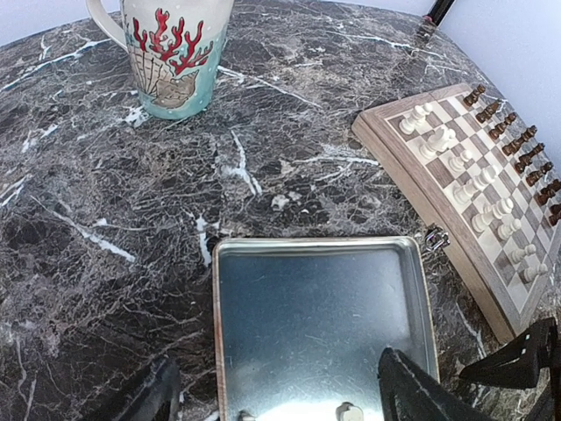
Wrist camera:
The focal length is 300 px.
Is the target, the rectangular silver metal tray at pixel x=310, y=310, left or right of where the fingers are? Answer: The rectangular silver metal tray at pixel x=310, y=310 lies to the gripper's right.
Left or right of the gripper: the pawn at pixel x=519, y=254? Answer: The lateral correction needed for the pawn at pixel x=519, y=254 is to the right.
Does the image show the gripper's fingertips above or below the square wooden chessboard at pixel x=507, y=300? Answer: In the image, the gripper's fingertips are below the square wooden chessboard at pixel x=507, y=300.
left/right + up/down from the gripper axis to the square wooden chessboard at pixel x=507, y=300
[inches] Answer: To line the gripper up with the square wooden chessboard at pixel x=507, y=300 in its own frame, it should move 8.9 in right and 3.3 in down.
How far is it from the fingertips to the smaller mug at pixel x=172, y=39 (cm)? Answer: The distance separating the smaller mug at pixel x=172, y=39 from the fingertips is 20.9 cm.
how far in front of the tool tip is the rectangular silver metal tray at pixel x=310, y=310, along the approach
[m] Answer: The forward distance from the fingertips along the gripper's pointing direction to the rectangular silver metal tray at pixel x=310, y=310 is 0.101 m.
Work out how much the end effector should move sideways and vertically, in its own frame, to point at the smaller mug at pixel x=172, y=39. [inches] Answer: To center the smaller mug at pixel x=172, y=39 on the tool axis, the gripper moves 2.9 in left and 4.9 in up.
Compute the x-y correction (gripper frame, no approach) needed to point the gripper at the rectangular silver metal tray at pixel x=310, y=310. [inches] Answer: The alignment correction needed for the rectangular silver metal tray at pixel x=310, y=310 in gripper coordinates is 1.0 in right and 2.6 in down.
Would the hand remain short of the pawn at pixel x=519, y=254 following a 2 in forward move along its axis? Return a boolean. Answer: True
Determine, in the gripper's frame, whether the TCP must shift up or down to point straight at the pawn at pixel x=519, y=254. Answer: In the end effector's frame, pointing straight at the pawn at pixel x=519, y=254 requires the gripper to move down.
